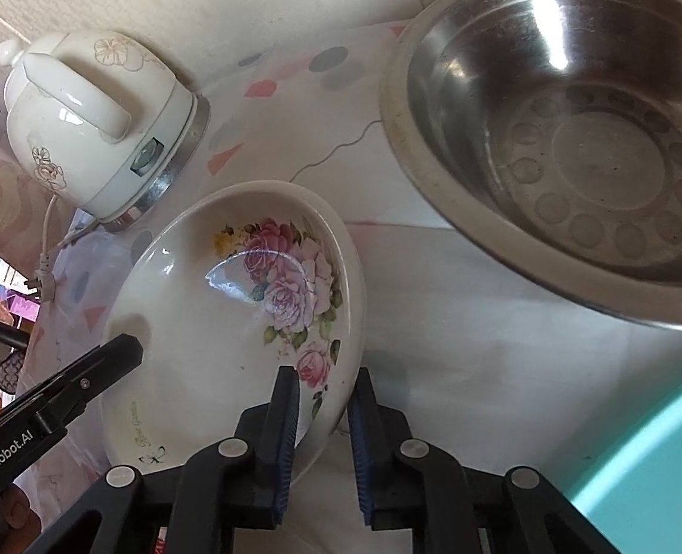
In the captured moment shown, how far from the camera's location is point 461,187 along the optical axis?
0.090 m

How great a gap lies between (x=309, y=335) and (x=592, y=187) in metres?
0.128

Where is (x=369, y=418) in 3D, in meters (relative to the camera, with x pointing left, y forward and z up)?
(-0.007, 0.089, -0.036)

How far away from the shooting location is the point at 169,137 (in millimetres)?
248

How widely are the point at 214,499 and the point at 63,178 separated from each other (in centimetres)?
27.2

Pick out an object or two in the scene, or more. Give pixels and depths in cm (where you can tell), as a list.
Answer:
- white floral kettle (92, 126)
- steel bowl (604, 160): 12.1 cm

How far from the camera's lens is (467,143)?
136 mm

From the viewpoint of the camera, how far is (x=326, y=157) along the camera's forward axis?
0.190 metres

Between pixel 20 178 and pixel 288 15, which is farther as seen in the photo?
pixel 20 178

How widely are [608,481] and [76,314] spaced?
371 millimetres

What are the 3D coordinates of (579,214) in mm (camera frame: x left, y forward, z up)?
(-93, 120, 24)

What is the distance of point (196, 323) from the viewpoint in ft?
0.537

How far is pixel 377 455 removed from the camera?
0.244 ft

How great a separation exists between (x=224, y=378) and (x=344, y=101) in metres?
0.168

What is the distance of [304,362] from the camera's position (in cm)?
13.2

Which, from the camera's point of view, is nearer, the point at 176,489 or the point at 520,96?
the point at 176,489

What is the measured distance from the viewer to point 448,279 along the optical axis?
13.5 centimetres

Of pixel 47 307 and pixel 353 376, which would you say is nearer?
pixel 353 376
